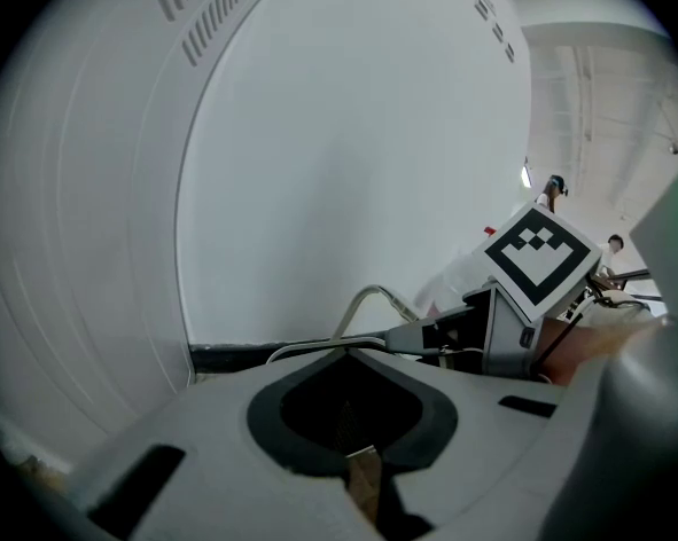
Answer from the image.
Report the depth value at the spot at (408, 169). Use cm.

approximately 32.6 centimeters

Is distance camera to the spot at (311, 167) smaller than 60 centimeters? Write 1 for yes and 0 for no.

1

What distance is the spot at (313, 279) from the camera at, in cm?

approximately 35.6 centimeters

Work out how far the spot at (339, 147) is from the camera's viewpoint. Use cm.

approximately 25.5 centimeters

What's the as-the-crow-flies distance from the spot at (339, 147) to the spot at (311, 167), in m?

approximately 0.061 meters

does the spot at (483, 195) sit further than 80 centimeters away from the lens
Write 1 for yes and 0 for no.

0

